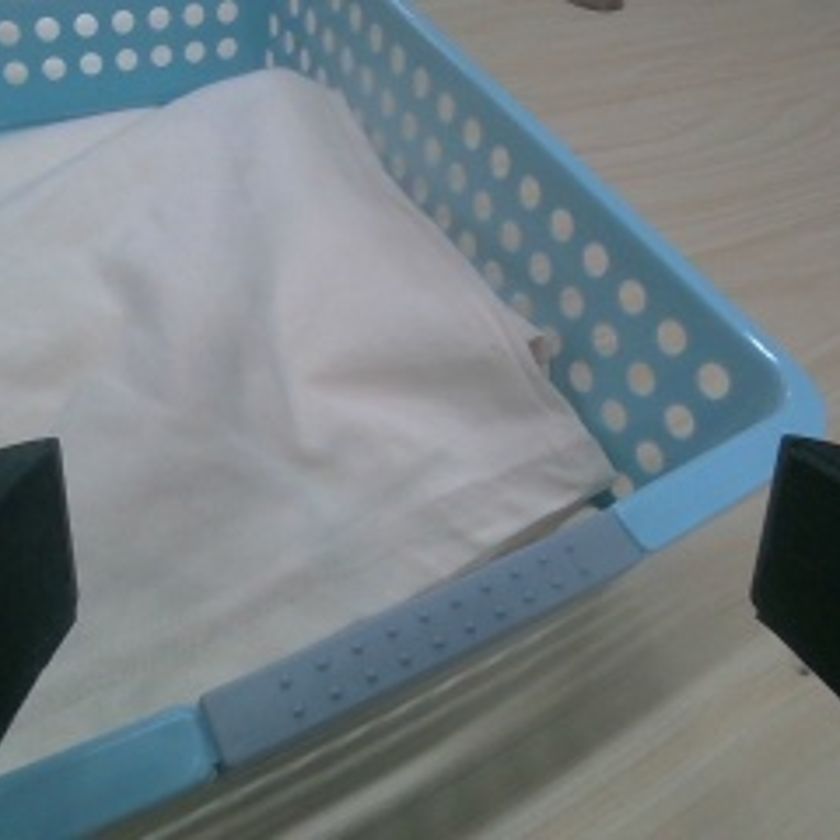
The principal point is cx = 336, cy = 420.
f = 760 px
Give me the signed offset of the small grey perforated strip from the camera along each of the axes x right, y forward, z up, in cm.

(1.1, 11.7, -3.4)

